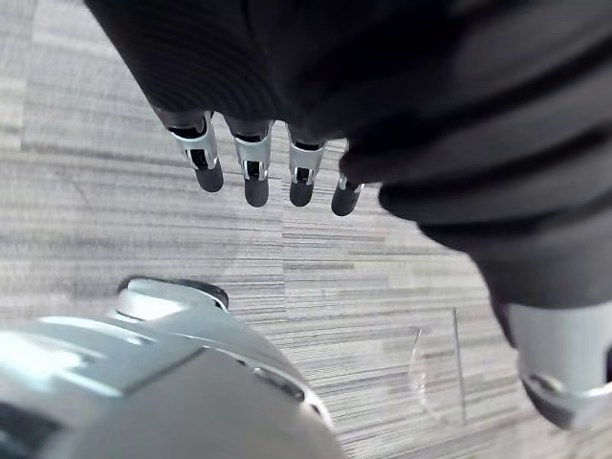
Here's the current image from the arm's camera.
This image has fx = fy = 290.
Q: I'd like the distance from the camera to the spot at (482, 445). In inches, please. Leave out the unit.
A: 28.6
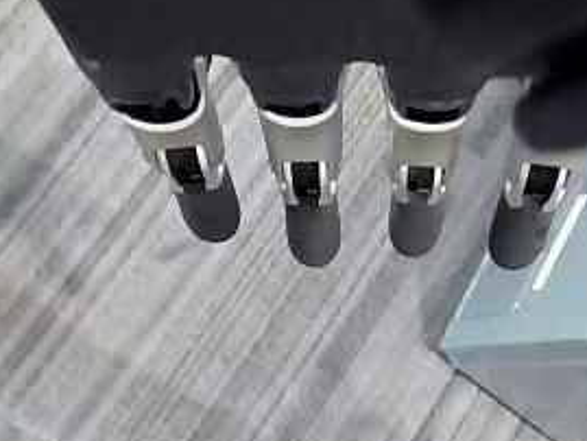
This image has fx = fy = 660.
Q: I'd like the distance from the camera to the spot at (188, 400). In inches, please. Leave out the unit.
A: 23.5
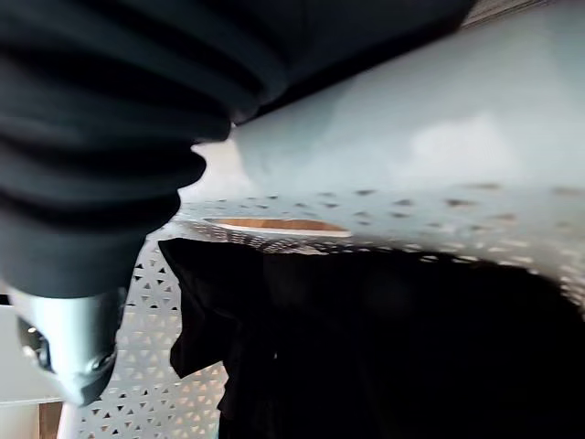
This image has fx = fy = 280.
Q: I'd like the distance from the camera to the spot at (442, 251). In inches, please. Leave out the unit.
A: 4.5
